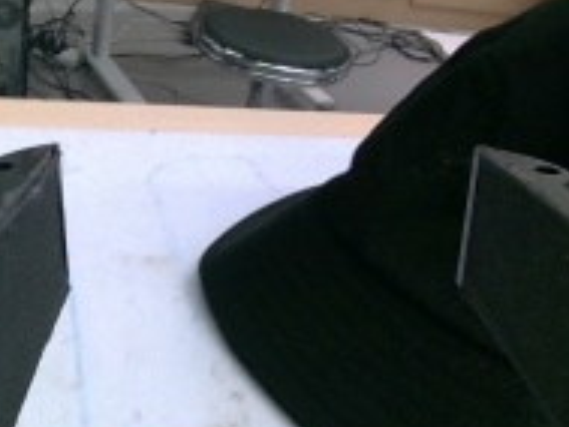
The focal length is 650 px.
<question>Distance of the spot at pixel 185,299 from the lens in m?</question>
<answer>Estimated at 0.300 m.</answer>
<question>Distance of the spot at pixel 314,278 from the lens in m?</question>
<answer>Estimated at 0.280 m.</answer>
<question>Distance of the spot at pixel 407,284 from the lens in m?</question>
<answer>Estimated at 0.270 m.</answer>
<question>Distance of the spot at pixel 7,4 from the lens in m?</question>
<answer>Estimated at 1.453 m.</answer>
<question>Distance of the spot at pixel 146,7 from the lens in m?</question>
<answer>Estimated at 2.442 m.</answer>
